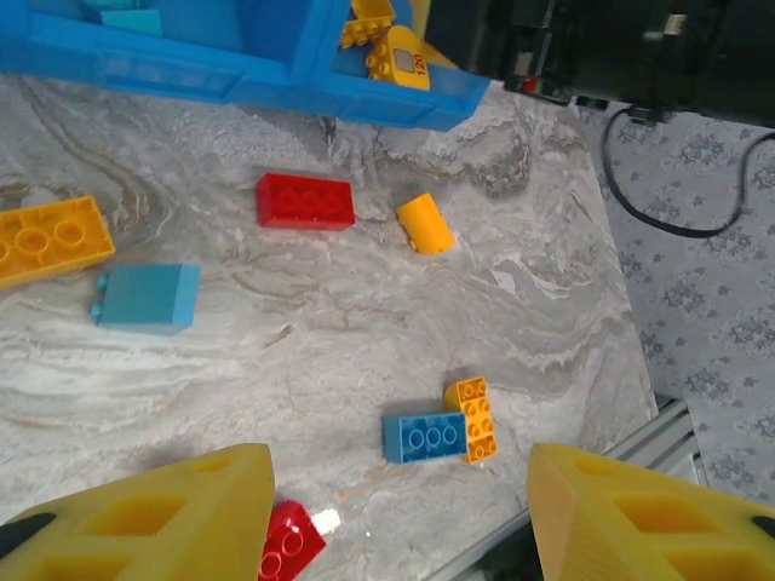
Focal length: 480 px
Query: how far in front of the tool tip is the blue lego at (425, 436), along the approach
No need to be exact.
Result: That'd be 8in.
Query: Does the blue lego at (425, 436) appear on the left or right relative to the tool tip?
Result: From what I can see, right.
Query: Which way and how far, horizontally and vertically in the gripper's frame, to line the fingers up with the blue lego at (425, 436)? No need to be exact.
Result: Move the gripper 1in to the right and 7in down.
